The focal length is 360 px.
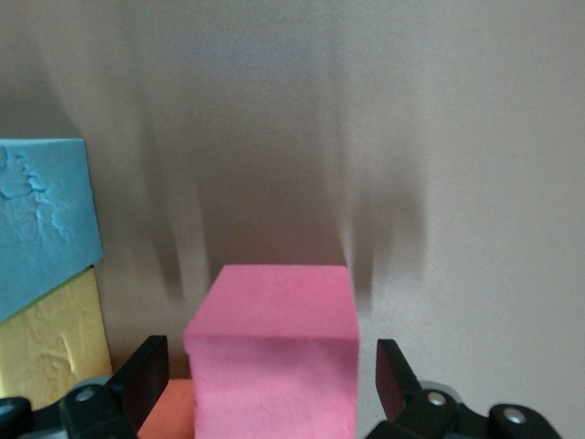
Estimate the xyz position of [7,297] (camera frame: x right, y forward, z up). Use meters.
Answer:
(-0.101, 0.123, -0.026)

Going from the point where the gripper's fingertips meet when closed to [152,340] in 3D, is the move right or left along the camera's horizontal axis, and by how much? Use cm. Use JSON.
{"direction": "left", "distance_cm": 4.7}

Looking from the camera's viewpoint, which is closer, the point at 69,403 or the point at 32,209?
the point at 69,403

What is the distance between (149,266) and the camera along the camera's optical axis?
0.578 feet

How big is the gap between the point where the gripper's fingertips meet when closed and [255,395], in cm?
4.9

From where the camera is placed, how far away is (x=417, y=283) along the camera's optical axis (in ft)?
0.55

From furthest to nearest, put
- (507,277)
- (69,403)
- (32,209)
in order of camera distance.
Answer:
1. (507,277)
2. (32,209)
3. (69,403)

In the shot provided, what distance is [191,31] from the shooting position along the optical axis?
0.478ft

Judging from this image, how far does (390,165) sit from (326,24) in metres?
0.06

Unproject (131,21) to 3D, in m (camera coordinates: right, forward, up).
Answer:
(-0.068, 0.146, 0.084)

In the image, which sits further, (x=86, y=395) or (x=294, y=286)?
(x=294, y=286)

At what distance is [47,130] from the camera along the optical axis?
161 millimetres

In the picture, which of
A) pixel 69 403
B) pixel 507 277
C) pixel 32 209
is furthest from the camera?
pixel 507 277

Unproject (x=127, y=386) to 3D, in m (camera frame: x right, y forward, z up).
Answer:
(-0.055, 0.116, -0.054)

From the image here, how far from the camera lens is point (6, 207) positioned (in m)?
0.12

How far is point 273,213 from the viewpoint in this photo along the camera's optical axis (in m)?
0.16

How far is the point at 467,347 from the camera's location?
17.6cm

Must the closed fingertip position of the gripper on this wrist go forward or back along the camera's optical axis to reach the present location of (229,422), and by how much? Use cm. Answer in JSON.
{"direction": "back", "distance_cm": 4.4}

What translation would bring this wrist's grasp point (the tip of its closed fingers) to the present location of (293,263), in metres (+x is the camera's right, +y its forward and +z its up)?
(0.010, 0.006, 0.043)

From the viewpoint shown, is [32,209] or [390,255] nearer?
[32,209]

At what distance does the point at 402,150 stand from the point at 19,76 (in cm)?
17.2

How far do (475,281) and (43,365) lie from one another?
193mm

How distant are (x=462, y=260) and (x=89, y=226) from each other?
17.5 centimetres

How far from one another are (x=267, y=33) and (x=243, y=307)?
0.359 ft

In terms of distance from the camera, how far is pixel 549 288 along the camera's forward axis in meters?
0.17

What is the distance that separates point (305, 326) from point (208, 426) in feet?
0.16

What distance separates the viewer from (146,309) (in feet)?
0.60
